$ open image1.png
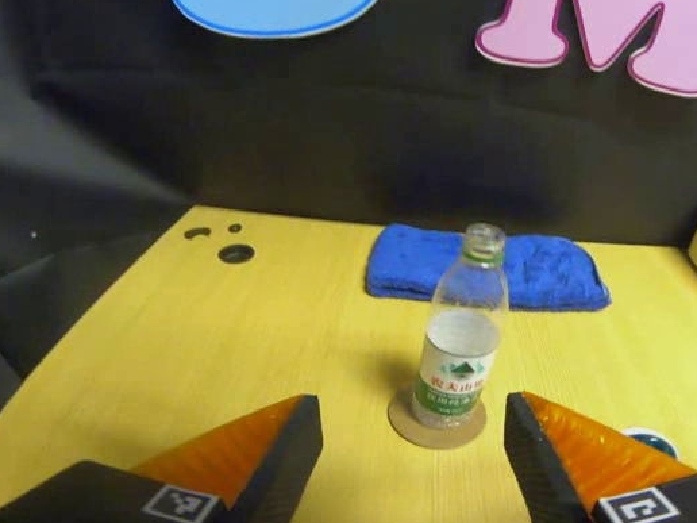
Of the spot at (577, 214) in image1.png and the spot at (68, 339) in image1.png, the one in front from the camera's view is the spot at (68, 339) in image1.png.
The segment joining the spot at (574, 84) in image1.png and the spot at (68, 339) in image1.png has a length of 71.5 cm.
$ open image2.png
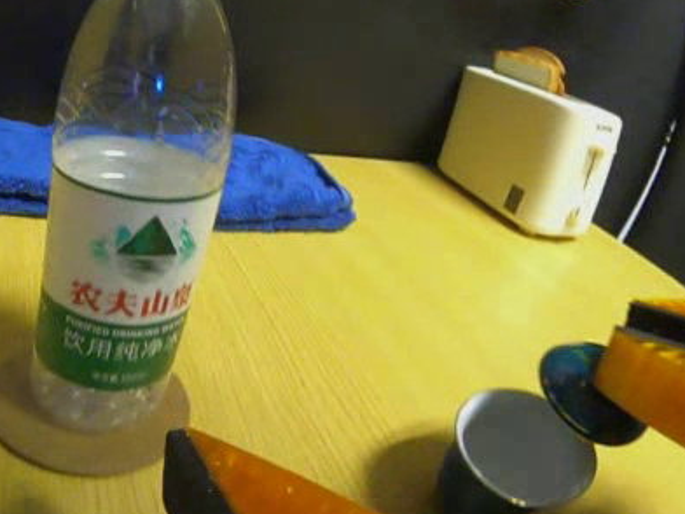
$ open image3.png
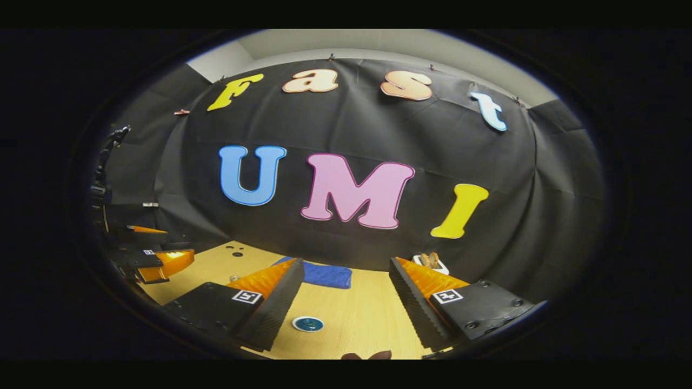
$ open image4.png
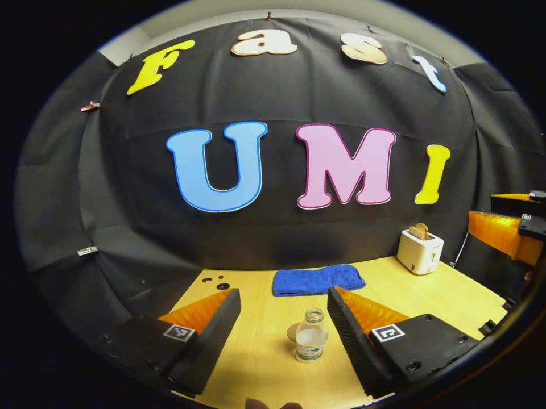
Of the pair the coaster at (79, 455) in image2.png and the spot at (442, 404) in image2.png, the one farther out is the spot at (442, 404) in image2.png.
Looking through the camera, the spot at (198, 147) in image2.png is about 15.7 cm away.
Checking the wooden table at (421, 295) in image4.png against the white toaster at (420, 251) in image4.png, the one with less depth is the wooden table.
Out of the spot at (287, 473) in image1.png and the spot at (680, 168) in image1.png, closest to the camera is the spot at (287, 473) in image1.png.
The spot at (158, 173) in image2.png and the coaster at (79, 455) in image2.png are 14.1 cm apart.
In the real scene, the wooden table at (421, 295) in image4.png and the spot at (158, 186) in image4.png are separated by 101.2 cm, point to point.
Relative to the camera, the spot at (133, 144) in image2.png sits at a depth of 14.8 cm.
